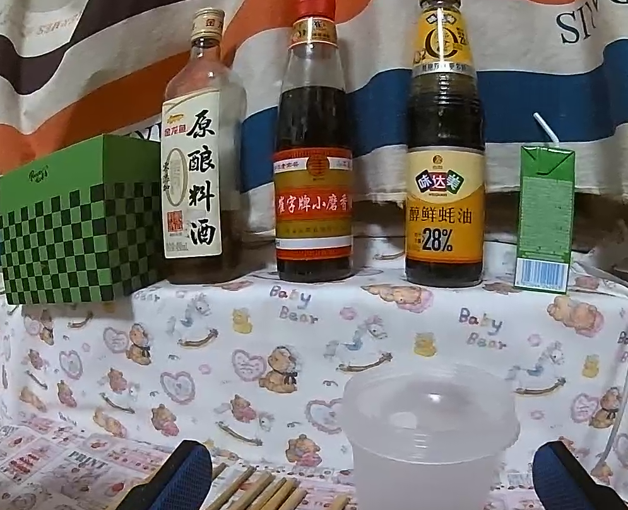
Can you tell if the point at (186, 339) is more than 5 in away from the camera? yes
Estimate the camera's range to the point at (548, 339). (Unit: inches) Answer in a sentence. The point at (548, 339) sits about 9 in away.
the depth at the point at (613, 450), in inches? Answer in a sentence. I'd estimate 9 in.
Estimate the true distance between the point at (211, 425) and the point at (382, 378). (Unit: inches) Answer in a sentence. I'd say 6 in.
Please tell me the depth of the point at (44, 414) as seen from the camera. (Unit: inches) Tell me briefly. Looks like 14 in.
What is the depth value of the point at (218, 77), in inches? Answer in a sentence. It's roughly 12 in from the lens.
